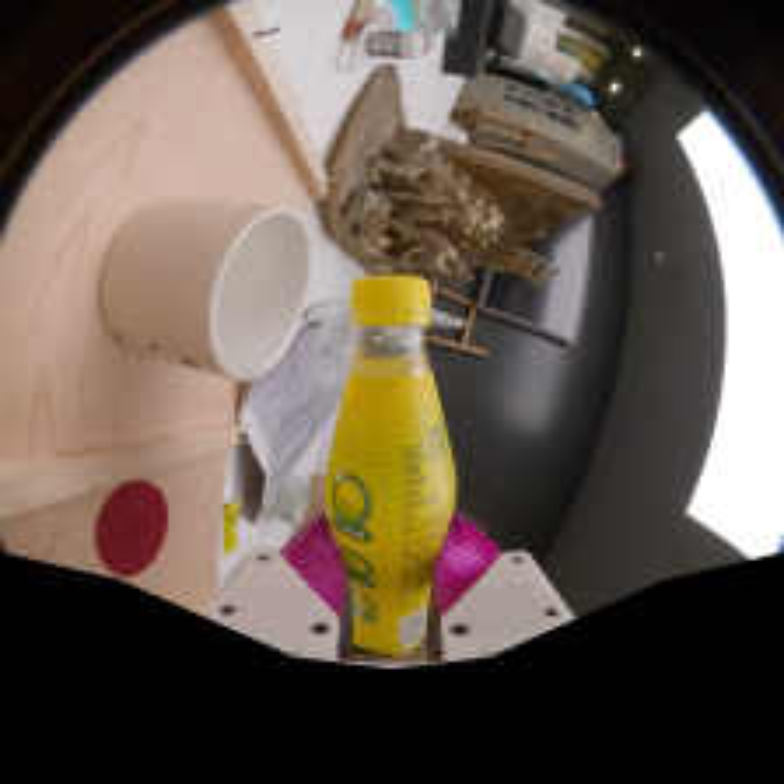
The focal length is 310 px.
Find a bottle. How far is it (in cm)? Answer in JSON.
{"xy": [390, 484], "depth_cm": 9.7}
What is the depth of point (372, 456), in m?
0.10
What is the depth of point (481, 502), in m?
2.47
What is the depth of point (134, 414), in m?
0.14
